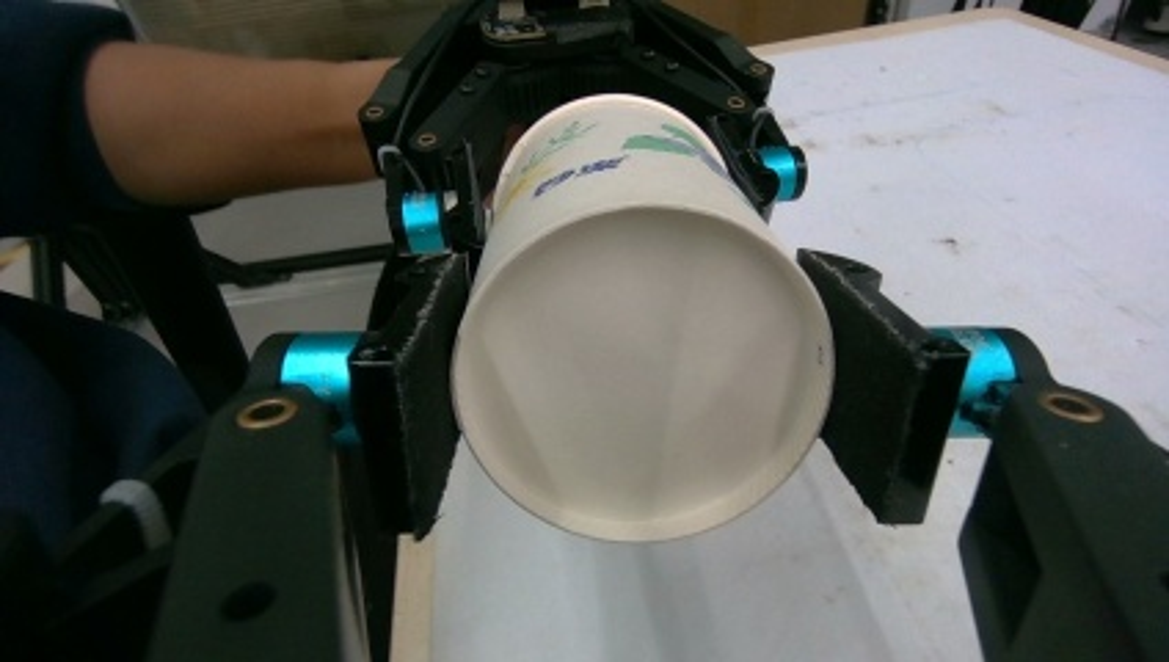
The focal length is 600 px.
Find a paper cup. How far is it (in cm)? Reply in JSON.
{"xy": [643, 368], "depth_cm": 8.3}
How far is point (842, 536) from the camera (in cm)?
19.2
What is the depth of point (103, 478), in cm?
25.1
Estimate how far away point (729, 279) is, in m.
0.079
